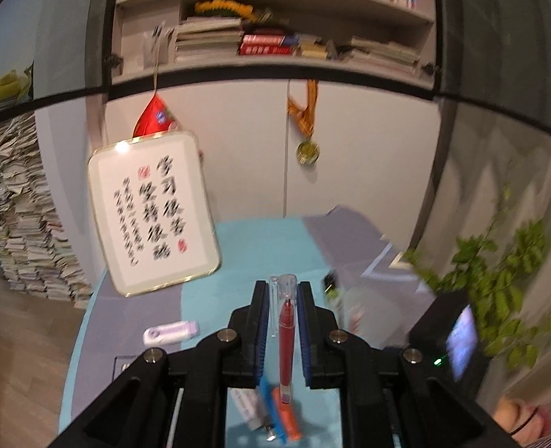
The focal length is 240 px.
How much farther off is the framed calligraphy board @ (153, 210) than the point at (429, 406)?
30.4 centimetres
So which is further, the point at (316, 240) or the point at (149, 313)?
The point at (316, 240)
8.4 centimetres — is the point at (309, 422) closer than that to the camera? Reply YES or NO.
NO
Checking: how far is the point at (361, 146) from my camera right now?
66.0 centimetres
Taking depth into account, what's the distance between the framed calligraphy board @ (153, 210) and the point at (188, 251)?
8.6 centimetres
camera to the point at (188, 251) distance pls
37.1 centimetres
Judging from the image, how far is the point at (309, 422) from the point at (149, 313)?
26.4 centimetres
